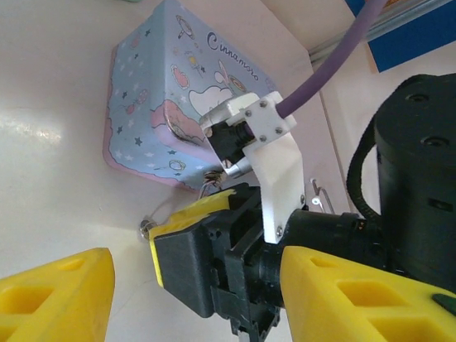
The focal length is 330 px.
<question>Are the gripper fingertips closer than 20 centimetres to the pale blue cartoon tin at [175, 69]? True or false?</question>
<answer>True</answer>
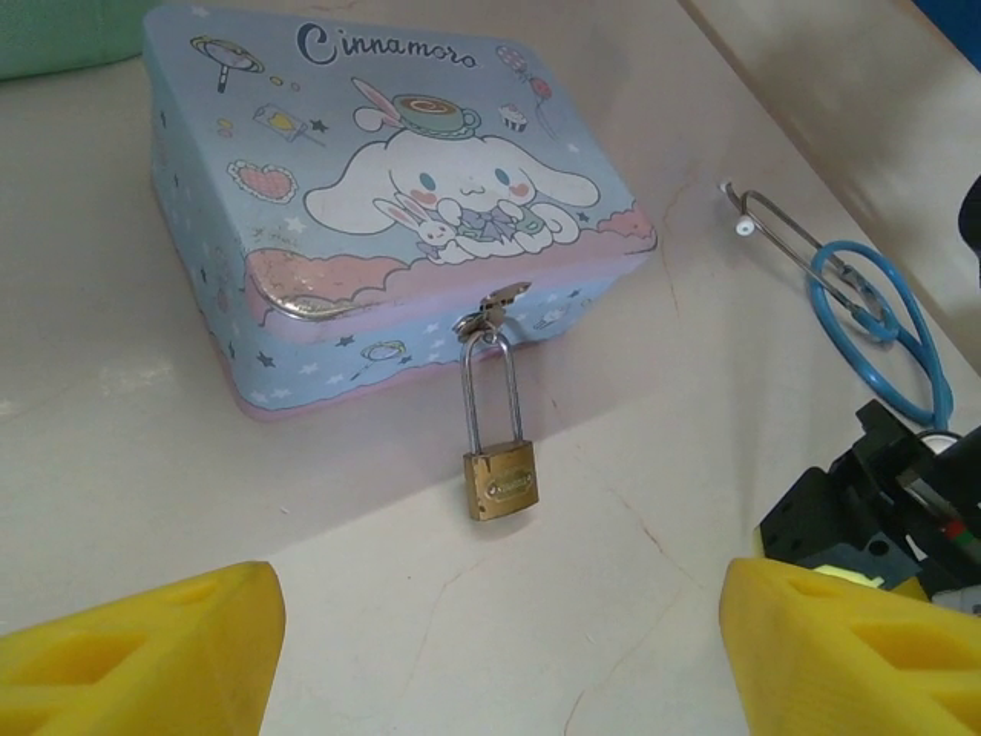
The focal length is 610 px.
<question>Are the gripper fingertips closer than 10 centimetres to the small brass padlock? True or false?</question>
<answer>False</answer>
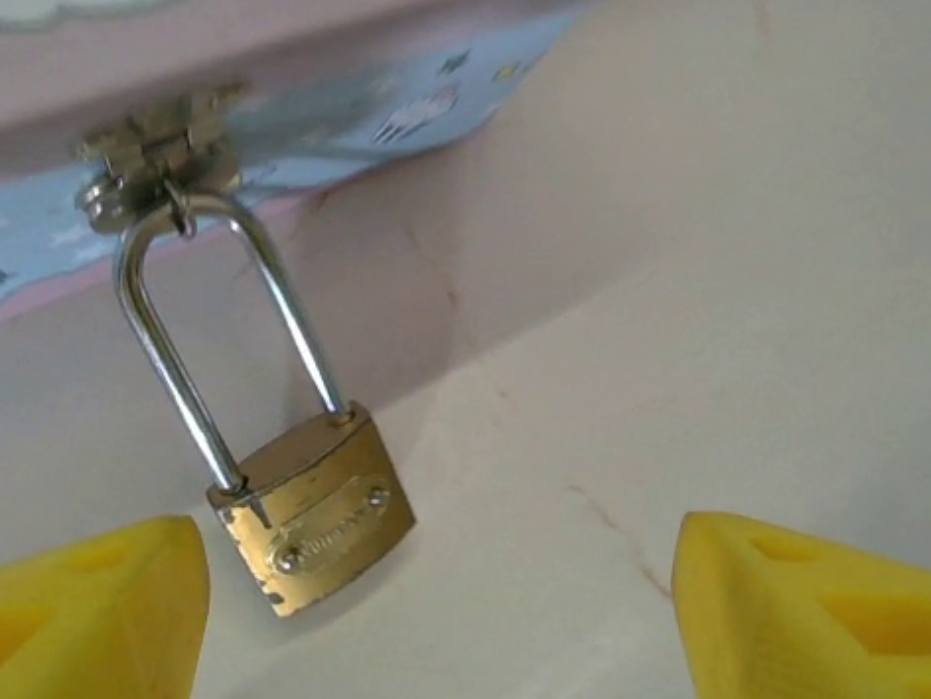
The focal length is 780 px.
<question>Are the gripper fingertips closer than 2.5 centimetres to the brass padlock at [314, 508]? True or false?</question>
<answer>False</answer>
